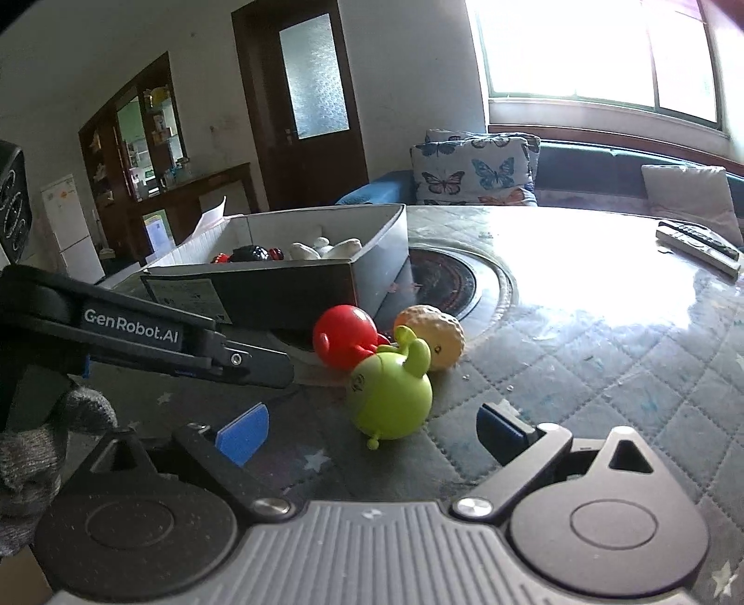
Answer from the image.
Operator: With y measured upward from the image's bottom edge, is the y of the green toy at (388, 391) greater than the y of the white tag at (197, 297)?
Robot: No.
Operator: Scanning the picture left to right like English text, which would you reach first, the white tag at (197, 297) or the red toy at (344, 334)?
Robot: The white tag.
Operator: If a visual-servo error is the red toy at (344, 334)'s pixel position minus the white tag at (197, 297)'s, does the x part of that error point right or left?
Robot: Right.
